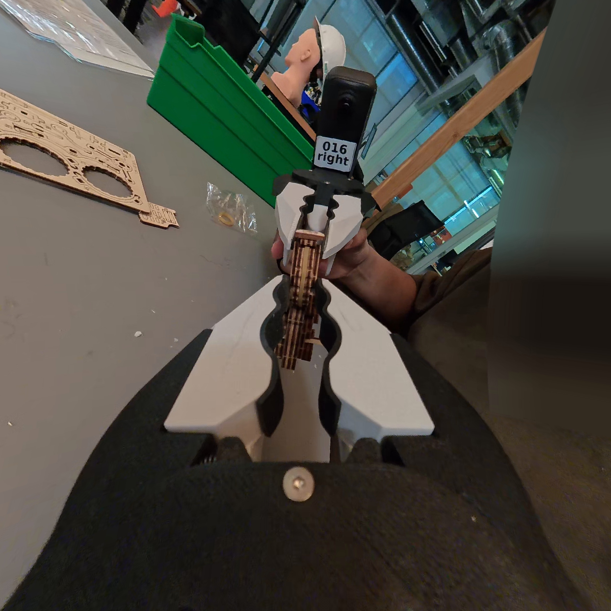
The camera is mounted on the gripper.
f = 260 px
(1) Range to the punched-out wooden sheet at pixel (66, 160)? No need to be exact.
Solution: 0.19 m
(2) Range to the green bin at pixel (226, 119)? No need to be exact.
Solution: 0.37 m
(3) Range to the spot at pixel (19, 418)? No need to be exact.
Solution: 0.10 m
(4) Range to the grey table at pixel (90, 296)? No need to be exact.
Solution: 0.15 m
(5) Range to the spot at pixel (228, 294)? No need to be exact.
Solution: 0.24 m
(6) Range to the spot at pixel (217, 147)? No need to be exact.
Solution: 0.40 m
